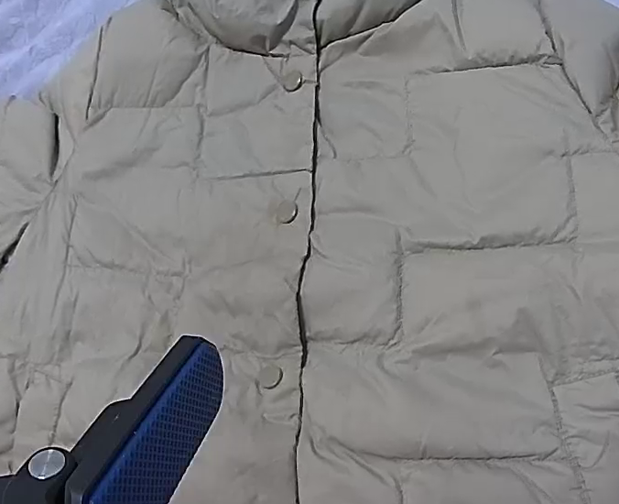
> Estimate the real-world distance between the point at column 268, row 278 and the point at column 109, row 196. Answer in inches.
5.9 in.
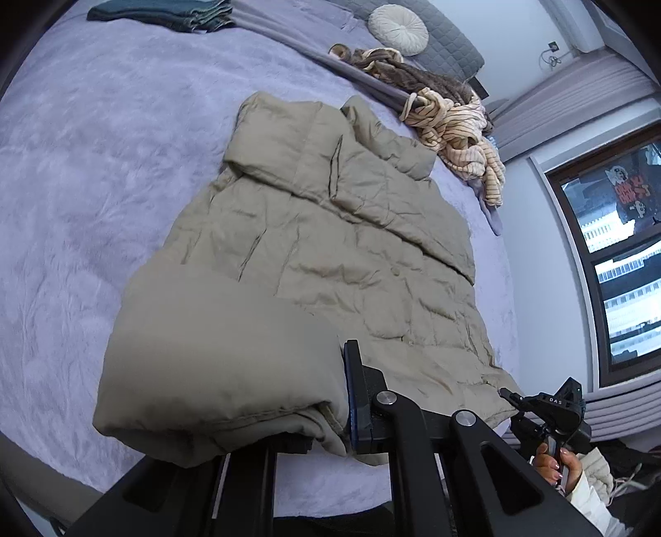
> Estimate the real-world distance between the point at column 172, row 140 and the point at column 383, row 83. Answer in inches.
24.1 in.
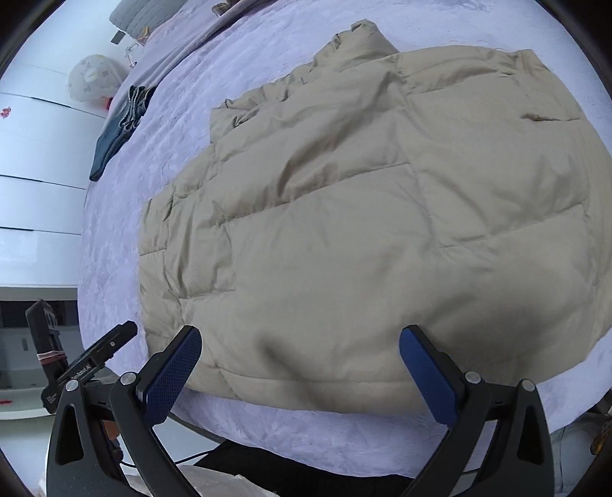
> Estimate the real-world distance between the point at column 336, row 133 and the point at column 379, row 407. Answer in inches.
7.3 in.
